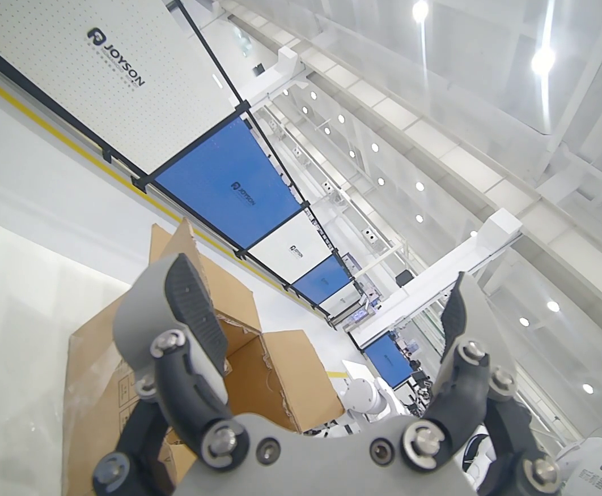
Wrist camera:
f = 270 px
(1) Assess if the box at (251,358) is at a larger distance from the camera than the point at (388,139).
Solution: No
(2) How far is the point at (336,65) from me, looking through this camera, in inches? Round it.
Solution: Around 299 inches
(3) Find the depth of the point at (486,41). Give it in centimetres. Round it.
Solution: Around 402 centimetres
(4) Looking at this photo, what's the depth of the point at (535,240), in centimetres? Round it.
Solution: Around 455 centimetres
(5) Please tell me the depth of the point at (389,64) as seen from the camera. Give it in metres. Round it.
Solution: Around 6.14 metres
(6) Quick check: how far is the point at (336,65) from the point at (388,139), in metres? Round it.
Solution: Around 2.59 metres
